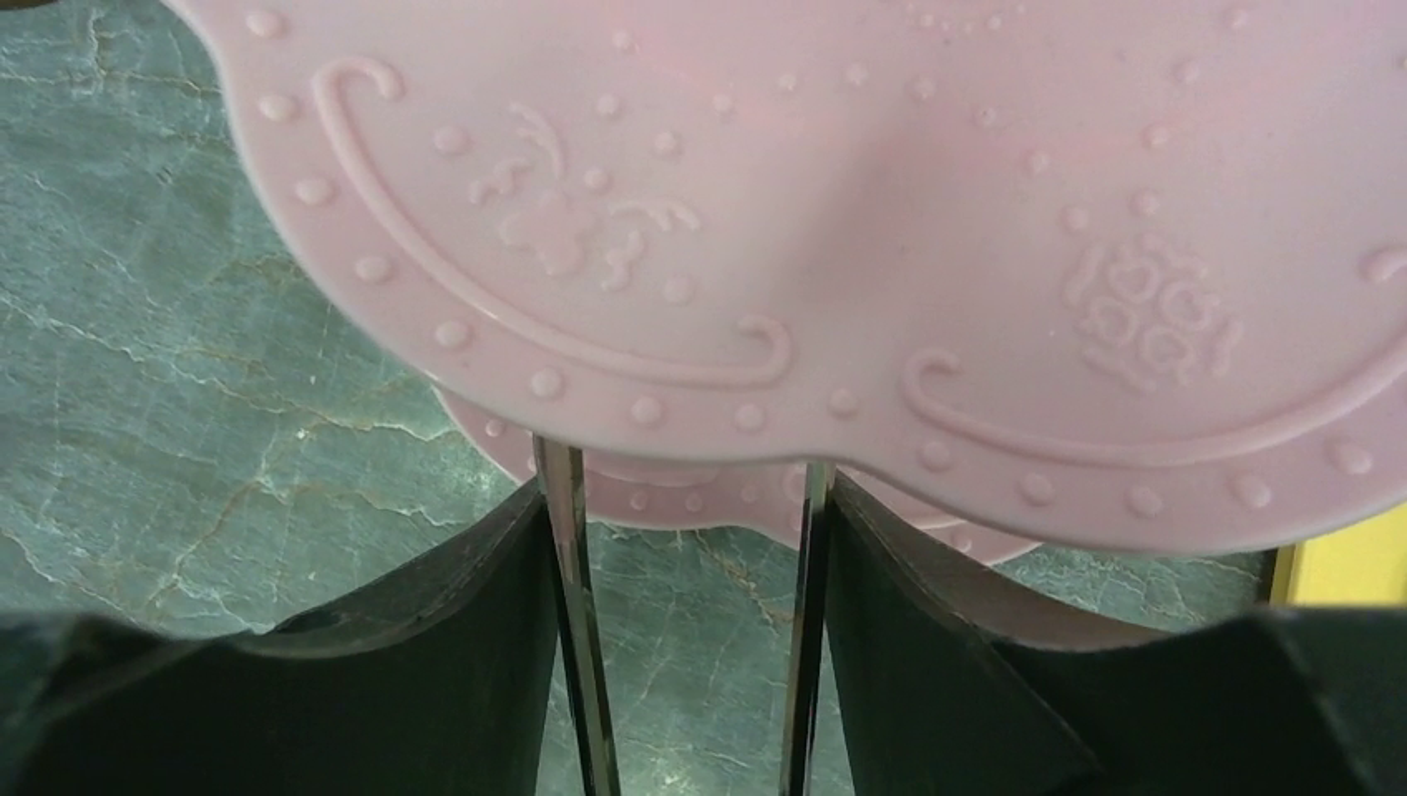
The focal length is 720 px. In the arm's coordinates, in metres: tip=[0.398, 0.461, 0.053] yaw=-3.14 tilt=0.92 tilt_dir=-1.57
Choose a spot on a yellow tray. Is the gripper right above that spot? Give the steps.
Yellow tray: pixel (1341, 571)
Where the gripper would land: (691, 478)
Error right in the image ≈ 0.163 m
Error up in the image ≈ -0.026 m
Image right, in the arm's axes = (cos(yaw), sin(yaw)) = (cos(-3.14), sin(-3.14)) = (-1.000, -0.002)
Image up, in the arm's axes = (-sin(yaw), cos(yaw)) = (0.002, -1.000)
Move = error right * image right + error up * image up = 0.163 * (-1.000, -0.002) + (-0.026) * (0.002, -1.000) = (-0.163, 0.026) m
New position = tip + move = (0.398, 0.461) + (-0.163, 0.026) = (0.235, 0.487) m
Distance to move = sqrt((-0.163)^2 + 0.026^2) = 0.165 m
Lined up (within 0.02 m)? 0.165 >= 0.02, so no
